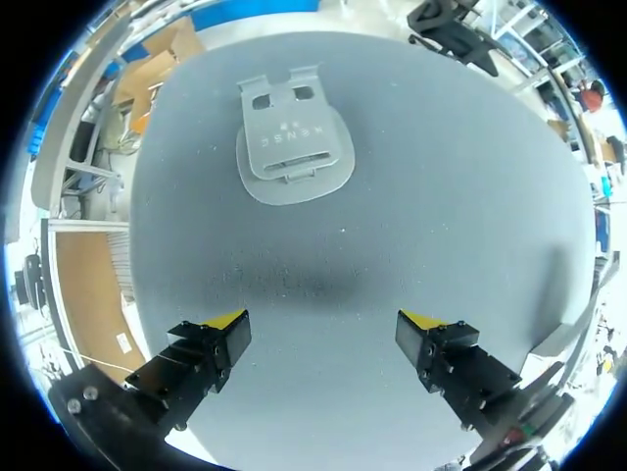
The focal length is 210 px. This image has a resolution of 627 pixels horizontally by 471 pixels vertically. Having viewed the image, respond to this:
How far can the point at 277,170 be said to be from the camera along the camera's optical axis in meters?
0.12

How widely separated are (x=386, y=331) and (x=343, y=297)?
0.05 m

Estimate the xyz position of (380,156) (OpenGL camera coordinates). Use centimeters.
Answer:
(4.4, 6.6, -14.3)

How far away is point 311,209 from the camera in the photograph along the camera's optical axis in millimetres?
142

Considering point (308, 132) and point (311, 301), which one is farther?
point (311, 301)

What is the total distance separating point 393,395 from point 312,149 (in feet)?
0.73

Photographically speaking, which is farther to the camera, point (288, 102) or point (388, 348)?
point (388, 348)

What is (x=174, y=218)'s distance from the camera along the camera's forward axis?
0.13m

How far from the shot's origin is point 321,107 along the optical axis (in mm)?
120

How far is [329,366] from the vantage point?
0.477 ft

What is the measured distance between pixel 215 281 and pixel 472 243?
0.22 metres

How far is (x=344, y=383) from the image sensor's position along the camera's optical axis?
0.481ft

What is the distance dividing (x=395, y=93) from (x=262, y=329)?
229 millimetres

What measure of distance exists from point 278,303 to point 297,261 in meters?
0.03

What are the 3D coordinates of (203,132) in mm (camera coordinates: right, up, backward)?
(-99, 92, -133)

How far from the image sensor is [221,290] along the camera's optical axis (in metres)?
0.14

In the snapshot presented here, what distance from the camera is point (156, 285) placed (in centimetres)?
13.5

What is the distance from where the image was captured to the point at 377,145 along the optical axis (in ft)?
0.47

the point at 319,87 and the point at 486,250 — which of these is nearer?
the point at 319,87

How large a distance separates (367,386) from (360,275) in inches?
4.13

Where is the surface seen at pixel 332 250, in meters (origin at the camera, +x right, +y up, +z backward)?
(0.007, -0.005, -0.143)
